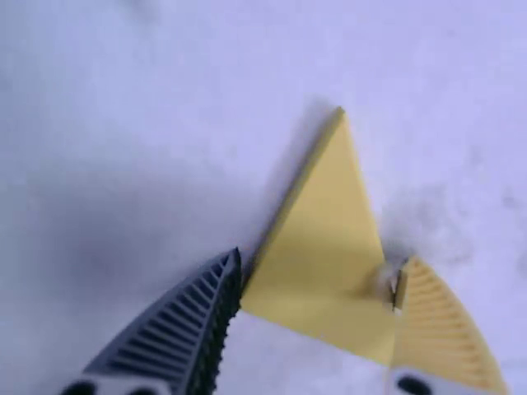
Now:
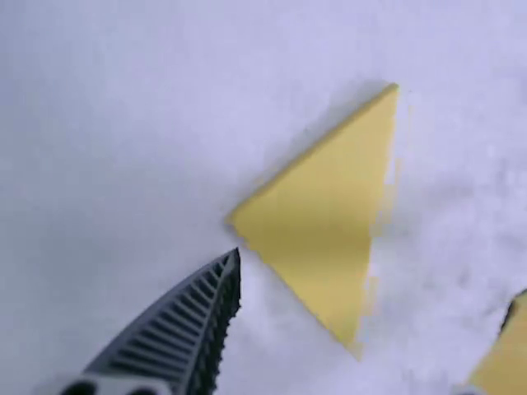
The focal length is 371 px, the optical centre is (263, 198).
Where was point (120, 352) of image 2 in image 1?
on the gripper
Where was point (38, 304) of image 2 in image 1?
out of view
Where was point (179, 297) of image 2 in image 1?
on the gripper
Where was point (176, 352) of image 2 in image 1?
on the gripper
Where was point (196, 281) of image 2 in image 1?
on the gripper
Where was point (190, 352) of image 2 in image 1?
on the gripper
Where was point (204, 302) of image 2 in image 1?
on the gripper
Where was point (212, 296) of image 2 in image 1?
on the gripper
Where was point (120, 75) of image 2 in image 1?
out of view
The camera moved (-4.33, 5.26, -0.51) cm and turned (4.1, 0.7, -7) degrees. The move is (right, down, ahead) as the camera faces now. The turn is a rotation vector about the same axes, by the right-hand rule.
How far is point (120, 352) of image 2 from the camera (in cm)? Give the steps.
Match in image 1: it moves with the camera, so can't triangulate
Depth by eye ≈ 8.4 cm
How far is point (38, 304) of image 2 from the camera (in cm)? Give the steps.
Match in image 1: out of view, so can't triangulate
Depth by eye ≈ 14.9 cm
